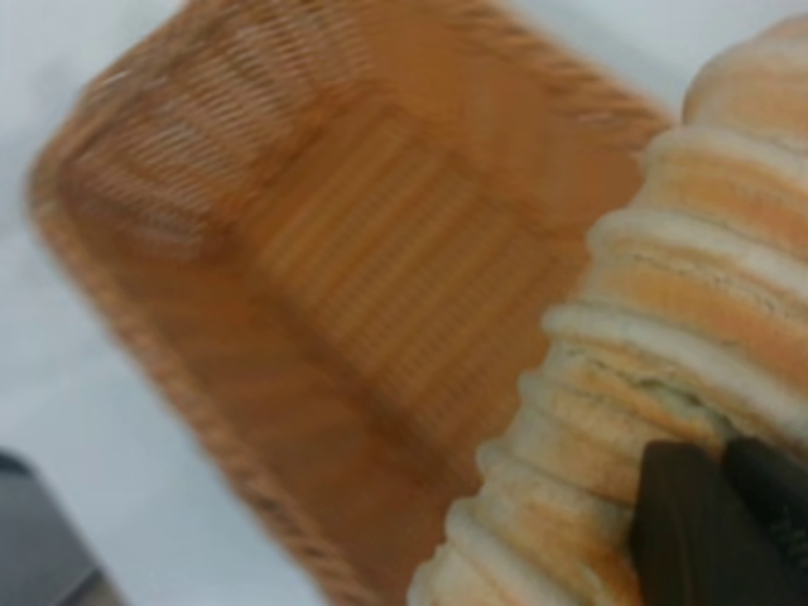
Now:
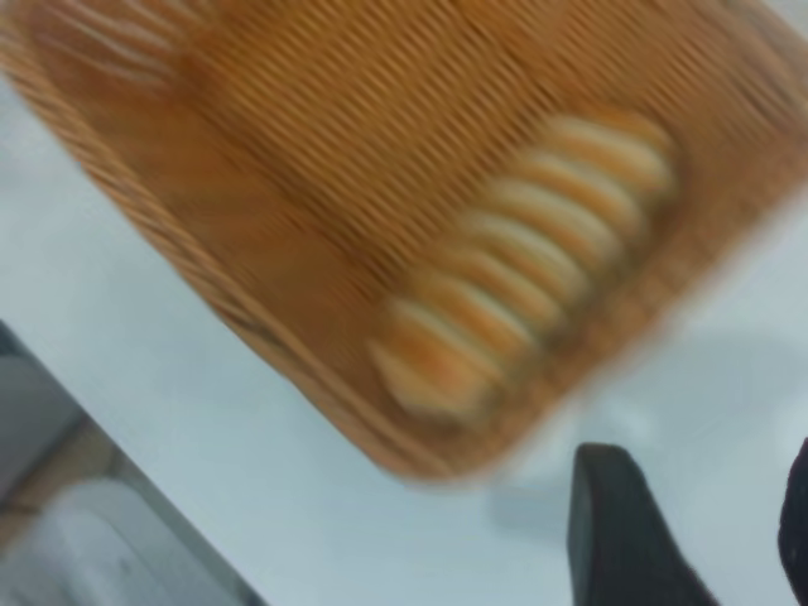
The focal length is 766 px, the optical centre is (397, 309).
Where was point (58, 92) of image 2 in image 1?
[96, 257]
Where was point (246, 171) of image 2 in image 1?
[277, 335]
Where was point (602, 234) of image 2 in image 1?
hidden
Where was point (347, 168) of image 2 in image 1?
[379, 337]
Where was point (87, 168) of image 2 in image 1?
[112, 333]
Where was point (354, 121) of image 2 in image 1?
[389, 290]
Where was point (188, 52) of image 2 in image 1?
[235, 217]
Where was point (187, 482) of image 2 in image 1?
out of view
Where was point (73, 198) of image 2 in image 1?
[110, 351]
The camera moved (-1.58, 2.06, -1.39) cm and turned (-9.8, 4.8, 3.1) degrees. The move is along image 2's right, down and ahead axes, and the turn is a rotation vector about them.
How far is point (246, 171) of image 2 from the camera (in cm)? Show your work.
Match in image 1: (277, 335)
Lens distortion: small
Corrected for the turn = (277, 335) rotated by (9.8, -4.8, -3.1) degrees = (207, 211)
Parallax in y = 211 - 171 = 40 px
Pixels from centre = 211 - 309 = -98 px
Depth = (focal length × move down - pixels from centre × move ahead) / parallax = (766 × 2.06 - (-98) × (-1.39)) / 40 = (1577.96 - 136.22) / 40 = 1441.74 / 40 = 36.0 cm
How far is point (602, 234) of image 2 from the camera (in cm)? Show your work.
Match in image 1: hidden, so can't triangulate
Estimated depth ≈ 26.3 cm
